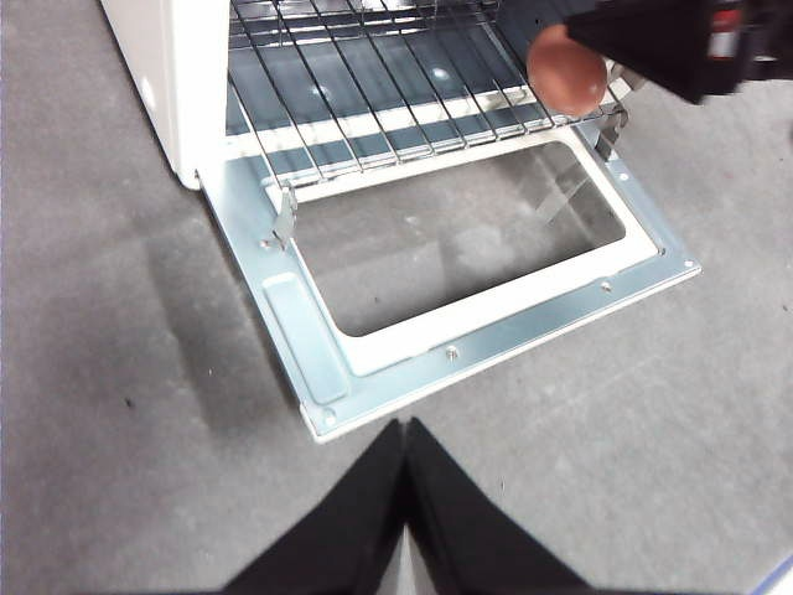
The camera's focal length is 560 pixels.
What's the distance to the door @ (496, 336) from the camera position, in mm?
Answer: 330 mm
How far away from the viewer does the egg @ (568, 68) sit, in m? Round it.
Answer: 0.32 m
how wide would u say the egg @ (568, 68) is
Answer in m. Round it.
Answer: 0.05 m
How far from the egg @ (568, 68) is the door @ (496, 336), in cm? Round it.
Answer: 16 cm
